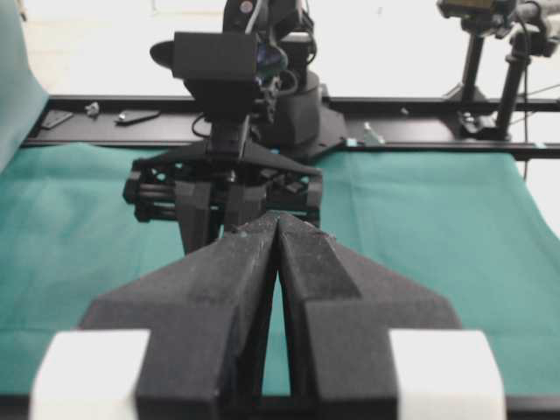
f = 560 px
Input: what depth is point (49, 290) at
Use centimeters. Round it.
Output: Approximately 47 cm.
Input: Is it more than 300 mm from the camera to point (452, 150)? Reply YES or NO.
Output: YES
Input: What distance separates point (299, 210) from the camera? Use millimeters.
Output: Looks like 359 mm.
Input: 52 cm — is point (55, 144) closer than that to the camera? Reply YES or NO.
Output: NO
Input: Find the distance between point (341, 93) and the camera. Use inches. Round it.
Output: 34 in, roughly.
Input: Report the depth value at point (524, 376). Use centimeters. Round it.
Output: Estimated at 44 cm.
